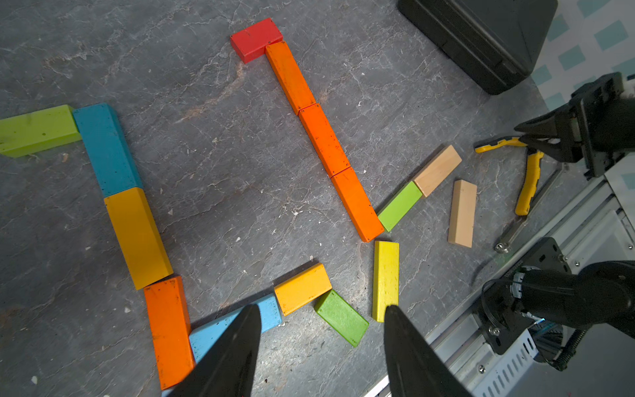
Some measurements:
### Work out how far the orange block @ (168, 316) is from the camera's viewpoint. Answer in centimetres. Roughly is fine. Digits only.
21

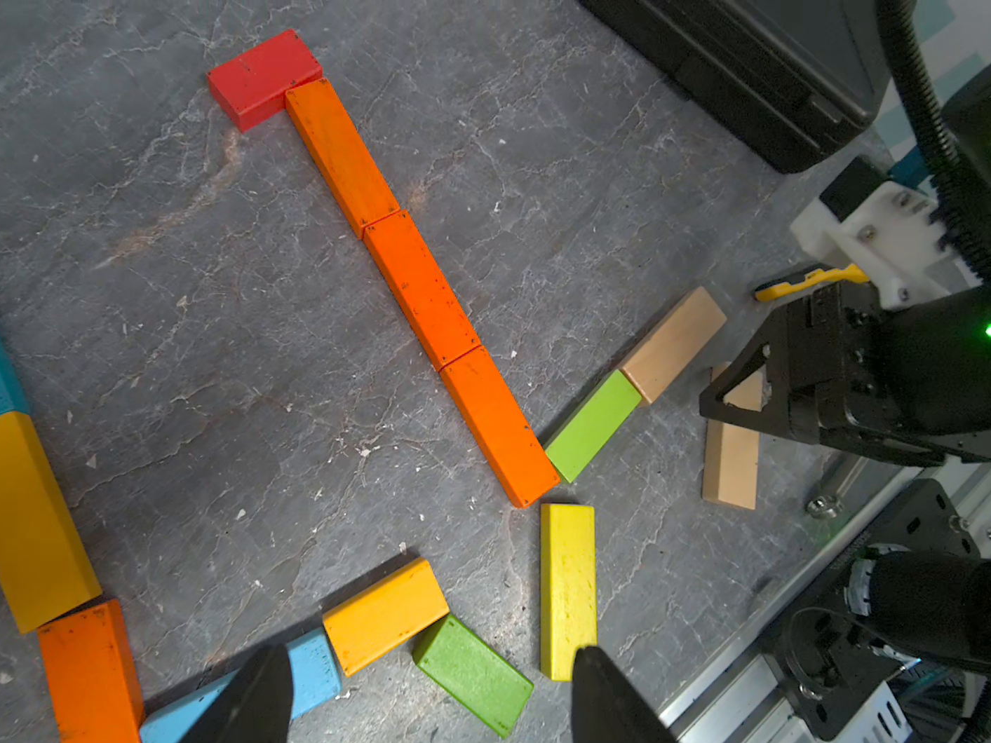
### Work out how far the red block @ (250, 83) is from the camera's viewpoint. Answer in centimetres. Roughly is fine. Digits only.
27

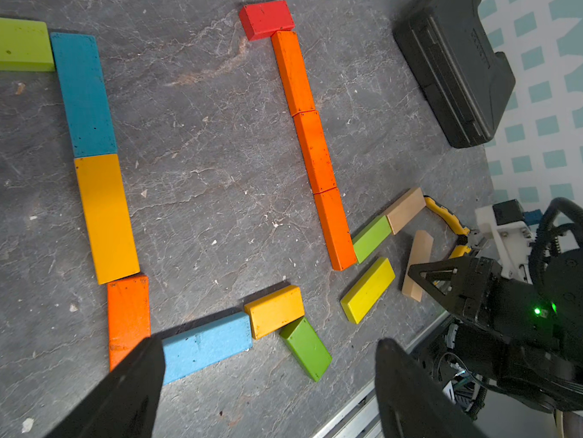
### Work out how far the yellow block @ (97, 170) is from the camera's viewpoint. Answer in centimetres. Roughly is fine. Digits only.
22

